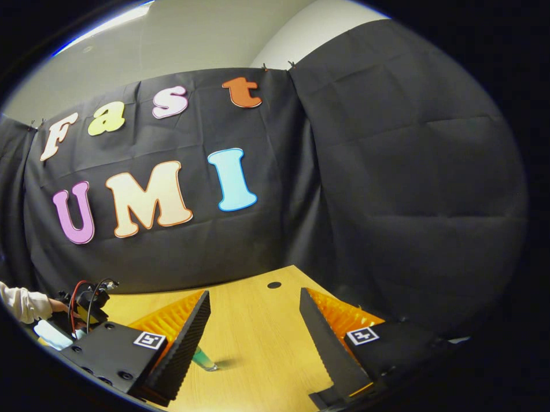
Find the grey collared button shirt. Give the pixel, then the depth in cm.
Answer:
I don't see the grey collared button shirt anywhere in the frame.
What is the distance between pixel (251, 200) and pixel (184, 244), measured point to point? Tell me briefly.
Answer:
36.7 centimeters or so.
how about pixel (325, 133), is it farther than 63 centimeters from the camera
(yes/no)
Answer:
Yes
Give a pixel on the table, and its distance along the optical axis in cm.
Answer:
(253, 311), 51.2 centimeters
